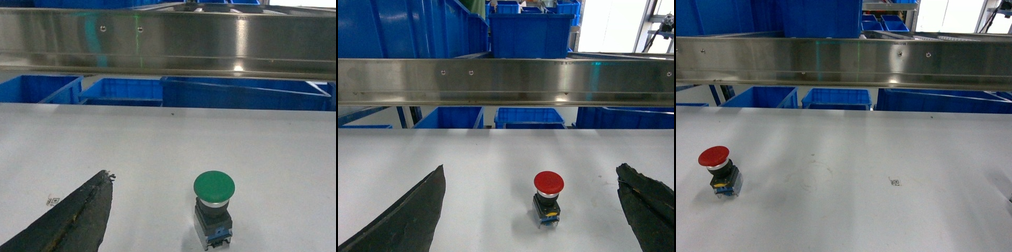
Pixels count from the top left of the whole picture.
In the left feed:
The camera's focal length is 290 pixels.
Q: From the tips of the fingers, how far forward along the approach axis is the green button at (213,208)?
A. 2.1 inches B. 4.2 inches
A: B
